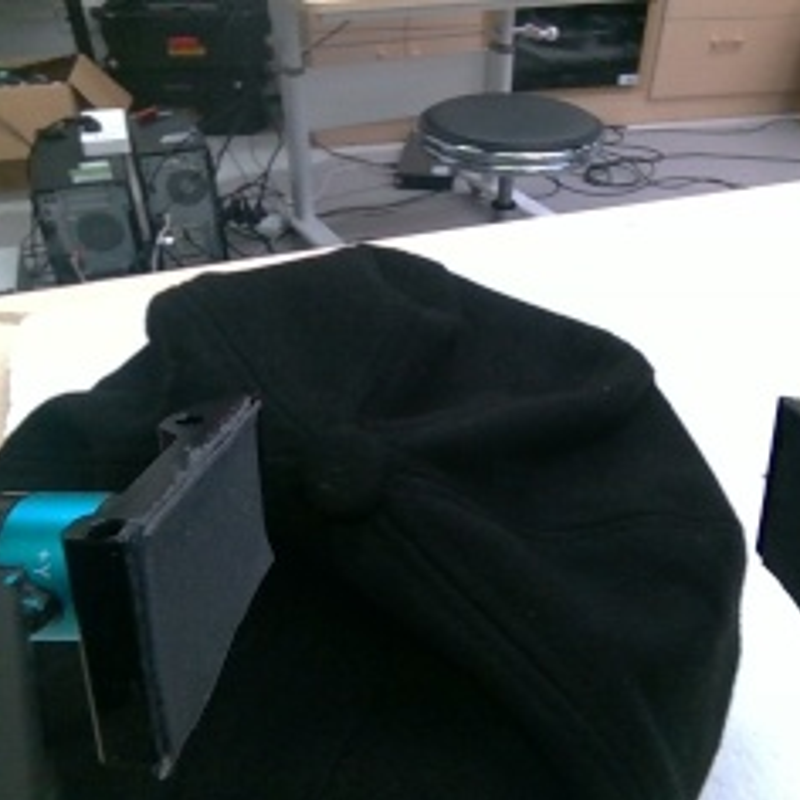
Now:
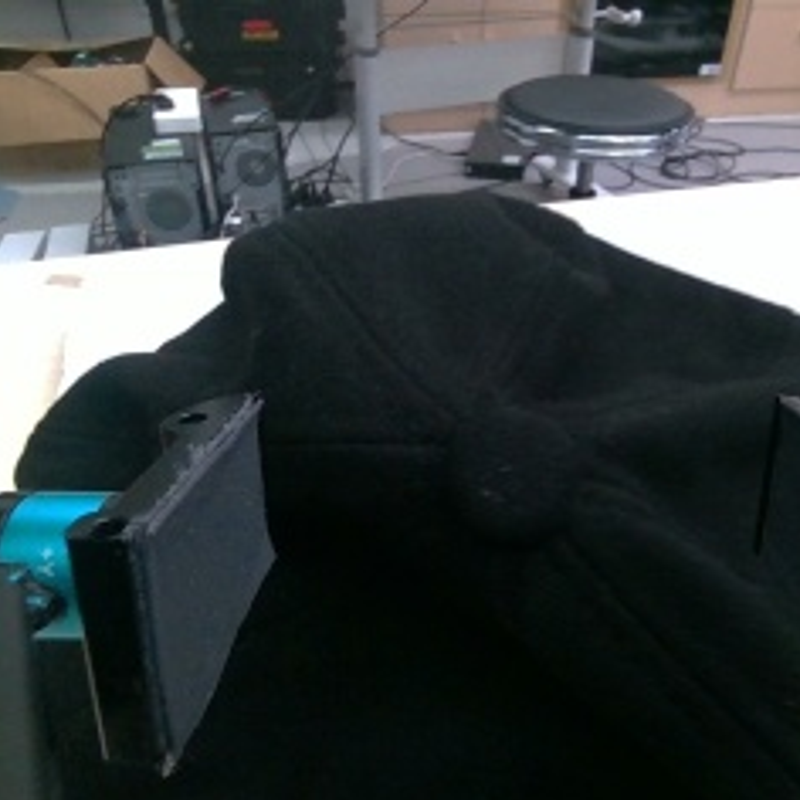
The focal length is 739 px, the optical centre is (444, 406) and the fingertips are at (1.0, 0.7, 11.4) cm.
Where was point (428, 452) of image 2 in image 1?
[288, 460]
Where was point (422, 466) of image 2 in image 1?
[283, 470]
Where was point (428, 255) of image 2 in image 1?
[304, 310]
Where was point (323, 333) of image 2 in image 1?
[218, 378]
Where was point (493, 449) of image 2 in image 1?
[330, 455]
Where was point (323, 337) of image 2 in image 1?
[218, 380]
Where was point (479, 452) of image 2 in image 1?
[321, 458]
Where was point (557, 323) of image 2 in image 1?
[408, 357]
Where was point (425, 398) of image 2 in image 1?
[289, 422]
